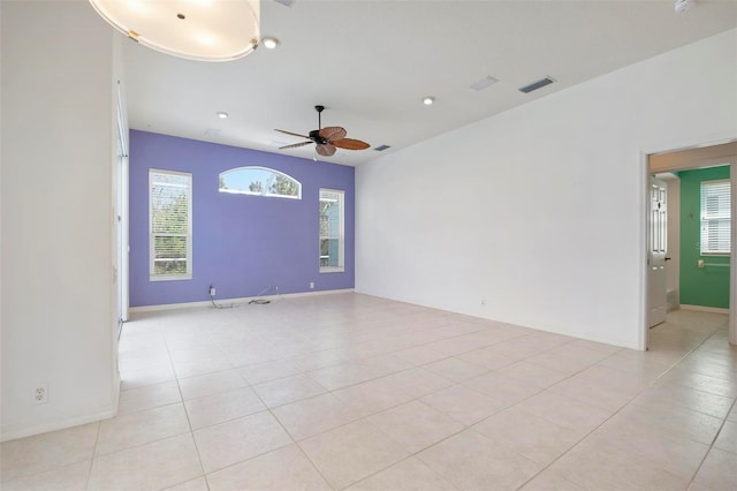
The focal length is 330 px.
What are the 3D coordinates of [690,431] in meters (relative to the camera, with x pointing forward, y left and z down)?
(2.17, -2.11, 1.22)

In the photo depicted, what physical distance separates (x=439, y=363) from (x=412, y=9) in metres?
3.33

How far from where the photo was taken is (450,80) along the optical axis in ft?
13.6

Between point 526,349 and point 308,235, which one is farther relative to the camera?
point 308,235

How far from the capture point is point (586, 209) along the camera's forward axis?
426 centimetres

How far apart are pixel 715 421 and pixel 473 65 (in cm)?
380

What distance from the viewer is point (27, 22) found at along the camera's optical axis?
82.1 inches

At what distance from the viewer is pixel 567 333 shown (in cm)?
440

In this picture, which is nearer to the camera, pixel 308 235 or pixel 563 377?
pixel 563 377

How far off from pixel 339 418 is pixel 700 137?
14.5 feet

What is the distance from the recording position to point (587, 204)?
167 inches

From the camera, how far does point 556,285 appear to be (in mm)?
4531

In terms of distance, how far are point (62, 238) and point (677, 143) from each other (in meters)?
5.60

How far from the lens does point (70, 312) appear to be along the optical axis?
2213 millimetres

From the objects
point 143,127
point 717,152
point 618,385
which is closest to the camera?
point 618,385

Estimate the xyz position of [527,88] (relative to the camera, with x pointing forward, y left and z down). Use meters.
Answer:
(4.38, -2.11, -2.08)

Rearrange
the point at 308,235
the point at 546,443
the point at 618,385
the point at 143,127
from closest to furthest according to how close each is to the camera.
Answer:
the point at 546,443, the point at 618,385, the point at 143,127, the point at 308,235

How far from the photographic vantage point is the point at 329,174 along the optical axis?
27.2 feet

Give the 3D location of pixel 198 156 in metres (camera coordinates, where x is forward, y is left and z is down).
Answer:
(6.54, 3.36, -1.76)

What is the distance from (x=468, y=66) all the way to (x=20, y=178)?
4102 millimetres

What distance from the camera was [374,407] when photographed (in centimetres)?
249

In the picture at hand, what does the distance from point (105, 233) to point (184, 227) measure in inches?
178
